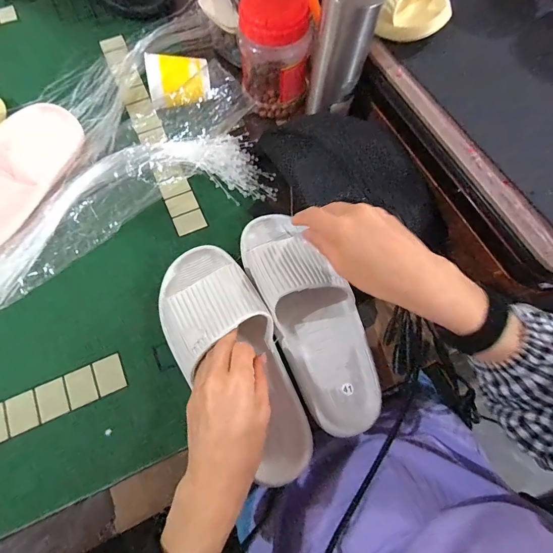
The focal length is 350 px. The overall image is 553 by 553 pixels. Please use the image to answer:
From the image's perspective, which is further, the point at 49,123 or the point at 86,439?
the point at 49,123

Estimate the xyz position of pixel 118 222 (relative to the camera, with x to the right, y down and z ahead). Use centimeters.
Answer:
(-20.6, -7.0, 46.1)

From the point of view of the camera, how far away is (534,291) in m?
0.370

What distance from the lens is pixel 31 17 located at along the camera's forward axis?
623 mm

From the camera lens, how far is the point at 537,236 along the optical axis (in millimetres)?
341

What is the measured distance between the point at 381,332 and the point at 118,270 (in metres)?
0.326

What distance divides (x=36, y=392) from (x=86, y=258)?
161mm

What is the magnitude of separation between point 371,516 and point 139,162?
0.482 metres

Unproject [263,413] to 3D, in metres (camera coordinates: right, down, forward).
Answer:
(-0.011, 0.119, 0.309)

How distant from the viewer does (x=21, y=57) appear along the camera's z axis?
25.26 inches

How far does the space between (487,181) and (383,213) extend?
0.141 meters

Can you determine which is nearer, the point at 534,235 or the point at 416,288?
the point at 416,288

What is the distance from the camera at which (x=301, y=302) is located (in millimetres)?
417

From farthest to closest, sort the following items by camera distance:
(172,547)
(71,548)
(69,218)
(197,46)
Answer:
(197,46) → (69,218) → (71,548) → (172,547)

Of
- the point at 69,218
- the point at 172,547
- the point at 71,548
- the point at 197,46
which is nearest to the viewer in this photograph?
the point at 172,547

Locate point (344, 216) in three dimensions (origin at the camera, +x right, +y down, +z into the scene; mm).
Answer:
(58, -51, 306)

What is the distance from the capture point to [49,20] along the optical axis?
624mm

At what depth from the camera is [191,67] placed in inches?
19.52

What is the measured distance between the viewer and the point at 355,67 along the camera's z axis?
0.434 meters

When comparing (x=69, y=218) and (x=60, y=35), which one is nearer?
(x=69, y=218)

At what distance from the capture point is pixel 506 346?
290 millimetres

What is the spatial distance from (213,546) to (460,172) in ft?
1.371

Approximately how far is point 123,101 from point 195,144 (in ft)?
0.561
